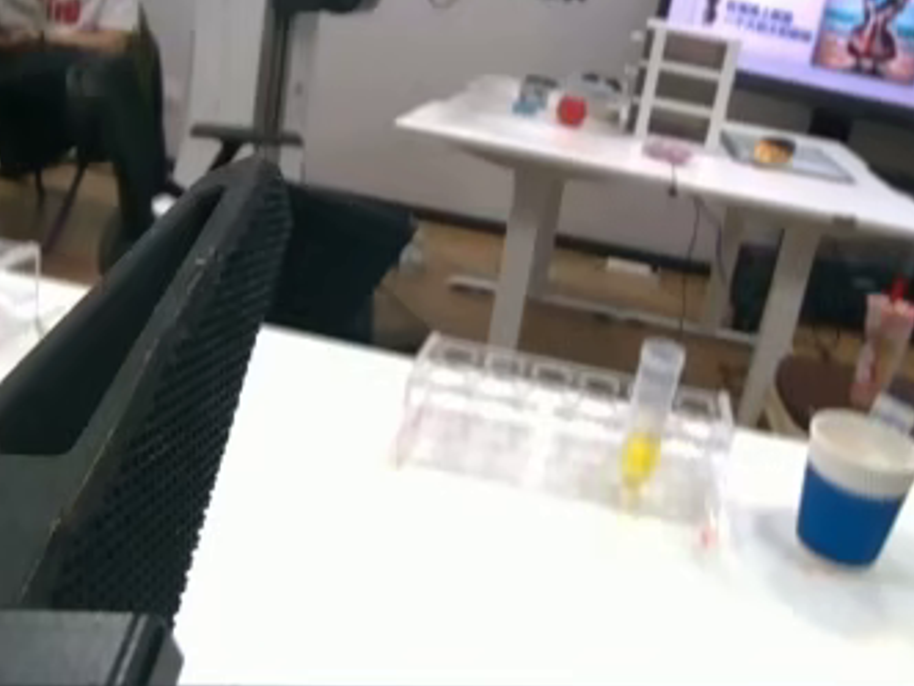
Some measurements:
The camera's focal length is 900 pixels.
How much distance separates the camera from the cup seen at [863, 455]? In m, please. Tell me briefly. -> From the viewpoint of this photo, the cup seen at [863, 455] is 0.606 m away.
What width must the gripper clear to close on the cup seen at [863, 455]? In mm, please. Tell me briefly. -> The cup seen at [863, 455] measures 64 mm across.
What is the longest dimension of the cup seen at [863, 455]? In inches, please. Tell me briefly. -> The true length of the cup seen at [863, 455], not its pixel size, is 4.0 in.
